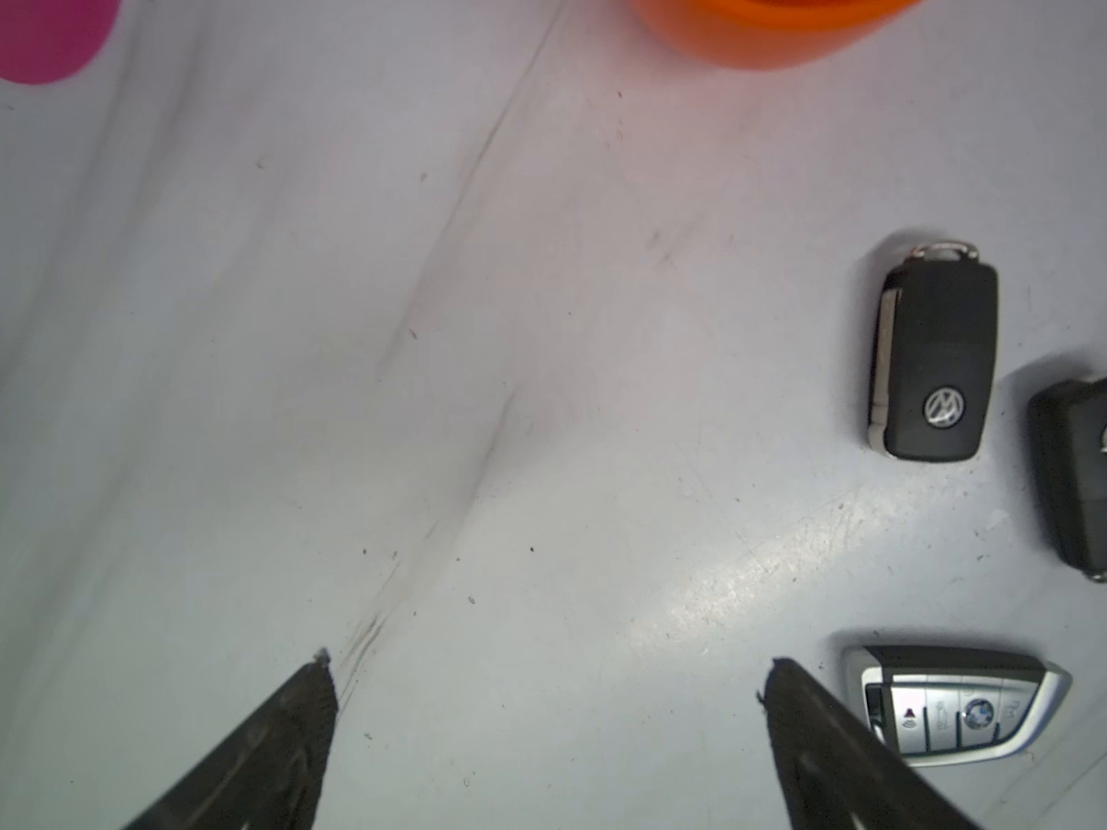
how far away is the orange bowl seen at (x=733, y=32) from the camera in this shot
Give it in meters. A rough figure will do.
0.11
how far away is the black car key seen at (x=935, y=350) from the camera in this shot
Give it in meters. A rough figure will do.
0.15
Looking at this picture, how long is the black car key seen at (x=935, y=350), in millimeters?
73
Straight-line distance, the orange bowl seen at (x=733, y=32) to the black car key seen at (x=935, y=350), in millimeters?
114
